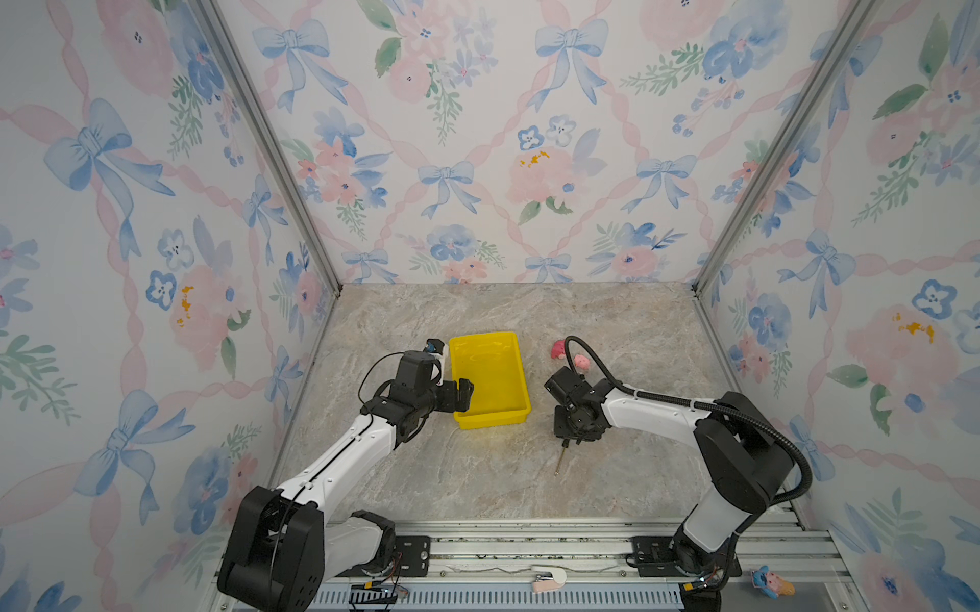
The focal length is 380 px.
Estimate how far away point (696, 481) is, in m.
0.852
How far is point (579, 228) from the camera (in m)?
1.100
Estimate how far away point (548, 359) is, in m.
1.054
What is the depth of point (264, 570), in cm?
41.8
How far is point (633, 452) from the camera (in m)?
0.894
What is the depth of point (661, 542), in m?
0.767
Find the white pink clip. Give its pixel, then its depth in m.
(548, 578), 0.719 m
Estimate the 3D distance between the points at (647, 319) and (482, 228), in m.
0.563
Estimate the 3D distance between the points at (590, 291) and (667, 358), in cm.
30.6
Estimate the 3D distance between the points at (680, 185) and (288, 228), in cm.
103.8
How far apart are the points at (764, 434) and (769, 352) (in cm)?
57.6
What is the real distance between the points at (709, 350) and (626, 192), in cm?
50.4
